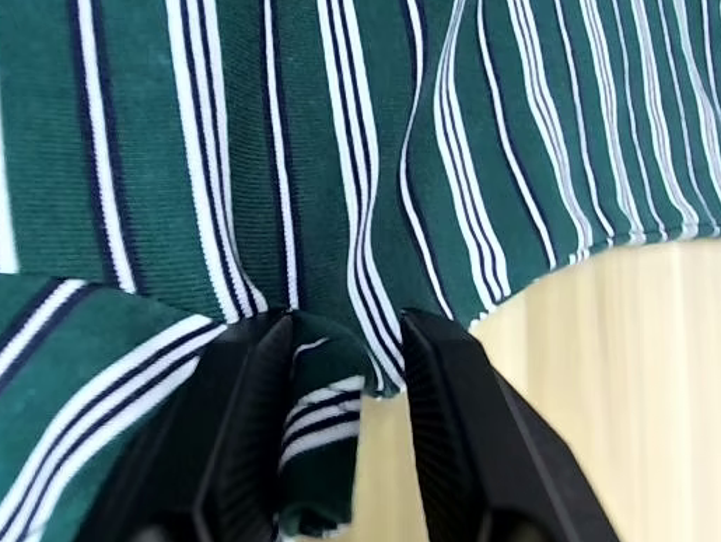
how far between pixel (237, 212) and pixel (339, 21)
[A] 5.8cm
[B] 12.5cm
A

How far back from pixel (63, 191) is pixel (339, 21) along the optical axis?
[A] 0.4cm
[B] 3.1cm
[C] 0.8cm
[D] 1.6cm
B

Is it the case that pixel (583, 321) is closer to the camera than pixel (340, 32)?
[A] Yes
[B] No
B

